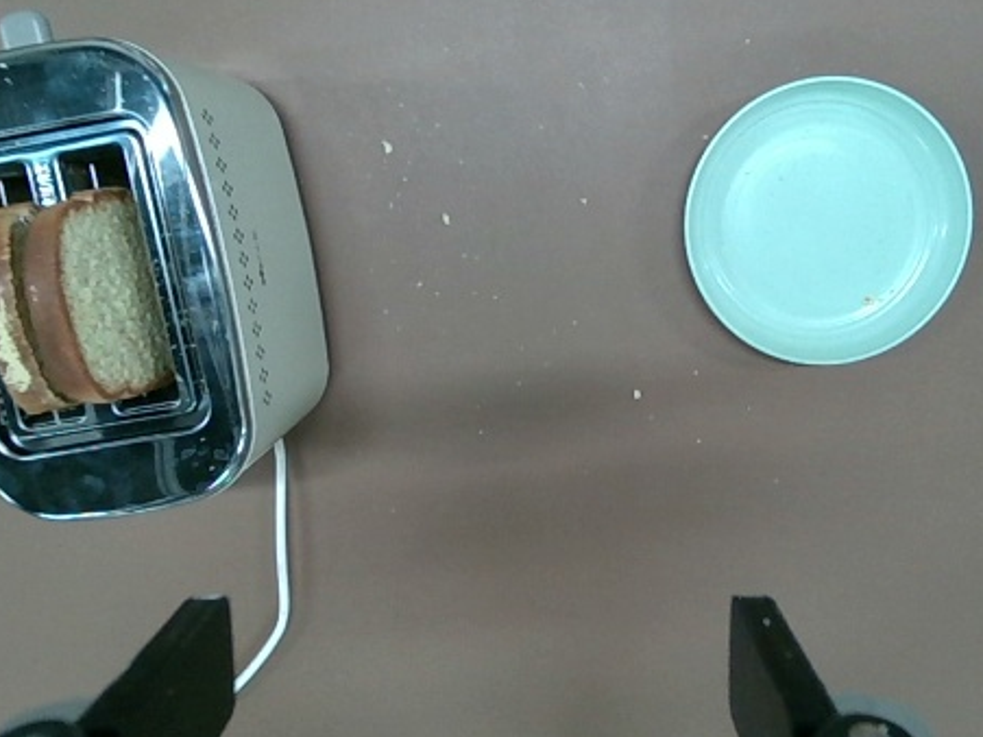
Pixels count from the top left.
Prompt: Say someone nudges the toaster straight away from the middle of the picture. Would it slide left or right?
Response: Left

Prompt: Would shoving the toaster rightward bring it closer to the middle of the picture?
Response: Yes

